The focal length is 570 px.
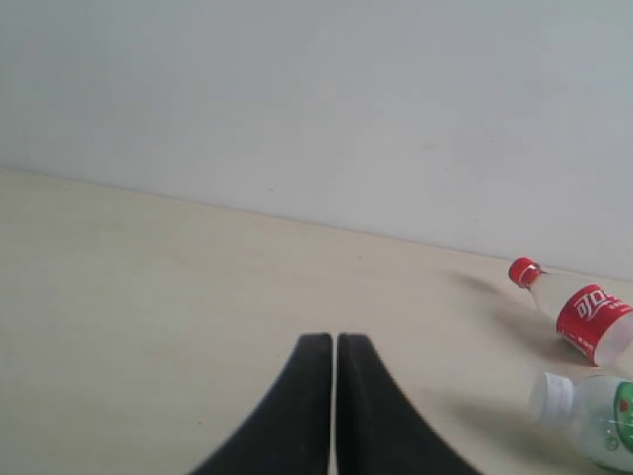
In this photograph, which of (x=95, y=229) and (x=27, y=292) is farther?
(x=95, y=229)

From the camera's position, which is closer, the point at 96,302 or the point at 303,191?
the point at 96,302

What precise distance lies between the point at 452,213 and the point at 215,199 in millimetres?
288

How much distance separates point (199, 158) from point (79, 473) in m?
0.395

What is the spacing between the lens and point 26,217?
1.931 feet

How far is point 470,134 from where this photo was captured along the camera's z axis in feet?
2.119

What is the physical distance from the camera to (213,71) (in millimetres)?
614

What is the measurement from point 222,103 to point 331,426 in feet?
1.862

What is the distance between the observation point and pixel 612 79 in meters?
0.614

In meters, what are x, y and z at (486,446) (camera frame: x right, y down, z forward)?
(0.123, 0.152, 0.419)

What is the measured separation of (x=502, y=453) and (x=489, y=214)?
1.129 feet

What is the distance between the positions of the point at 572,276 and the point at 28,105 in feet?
2.186

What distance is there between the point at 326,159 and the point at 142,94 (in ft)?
0.703

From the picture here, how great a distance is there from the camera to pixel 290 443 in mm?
77

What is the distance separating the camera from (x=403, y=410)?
0.284ft

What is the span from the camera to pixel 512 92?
62.2 centimetres

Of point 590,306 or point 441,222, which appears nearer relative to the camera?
point 590,306

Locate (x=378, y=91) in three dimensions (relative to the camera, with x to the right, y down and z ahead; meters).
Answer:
(0.068, -0.161, 0.623)

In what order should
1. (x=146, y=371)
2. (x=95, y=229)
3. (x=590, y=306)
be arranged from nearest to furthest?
(x=146, y=371) → (x=590, y=306) → (x=95, y=229)

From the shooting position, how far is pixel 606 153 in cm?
65.7

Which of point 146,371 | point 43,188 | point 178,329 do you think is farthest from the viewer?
point 43,188

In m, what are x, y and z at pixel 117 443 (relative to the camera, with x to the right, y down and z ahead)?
(-0.122, 0.127, 0.364)

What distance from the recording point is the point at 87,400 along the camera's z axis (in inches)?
15.37
